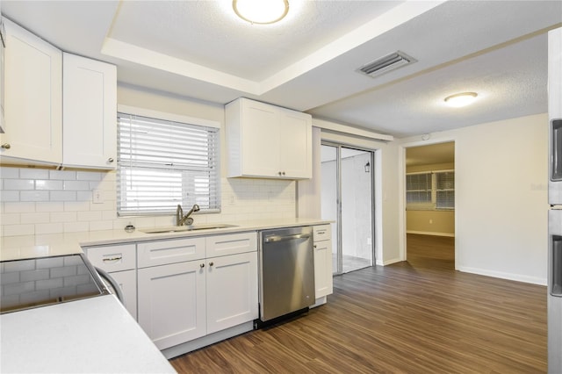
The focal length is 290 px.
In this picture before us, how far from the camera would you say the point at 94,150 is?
2.12 metres

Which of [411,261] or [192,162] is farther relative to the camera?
[411,261]

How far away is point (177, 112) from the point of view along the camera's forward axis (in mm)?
2863

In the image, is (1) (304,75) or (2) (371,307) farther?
(2) (371,307)

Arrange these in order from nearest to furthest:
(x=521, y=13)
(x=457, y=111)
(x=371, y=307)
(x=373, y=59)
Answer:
1. (x=521, y=13)
2. (x=373, y=59)
3. (x=371, y=307)
4. (x=457, y=111)

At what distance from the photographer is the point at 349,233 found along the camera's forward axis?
496 cm

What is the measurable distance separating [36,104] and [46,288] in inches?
54.9

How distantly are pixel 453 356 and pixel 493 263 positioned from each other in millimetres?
2922

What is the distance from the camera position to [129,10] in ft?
5.87

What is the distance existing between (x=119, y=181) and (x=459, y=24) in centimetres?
275

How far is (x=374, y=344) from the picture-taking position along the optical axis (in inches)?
93.0

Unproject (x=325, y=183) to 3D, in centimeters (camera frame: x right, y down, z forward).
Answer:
(69, -5, 461)

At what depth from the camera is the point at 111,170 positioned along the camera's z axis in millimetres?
2414

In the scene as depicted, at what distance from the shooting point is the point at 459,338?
2443 millimetres

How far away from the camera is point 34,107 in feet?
5.84

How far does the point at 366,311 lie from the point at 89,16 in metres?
3.29

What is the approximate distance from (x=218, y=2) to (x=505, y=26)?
1727 mm

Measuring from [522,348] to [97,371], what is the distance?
2987mm

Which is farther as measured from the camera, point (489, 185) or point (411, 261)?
point (411, 261)

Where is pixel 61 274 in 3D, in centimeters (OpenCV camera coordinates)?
(-82, 33, 110)

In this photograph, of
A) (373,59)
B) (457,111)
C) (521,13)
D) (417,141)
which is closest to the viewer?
(521,13)

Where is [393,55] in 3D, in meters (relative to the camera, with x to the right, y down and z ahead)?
(0.82, -0.96, 2.15)

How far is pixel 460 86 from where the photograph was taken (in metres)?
3.07
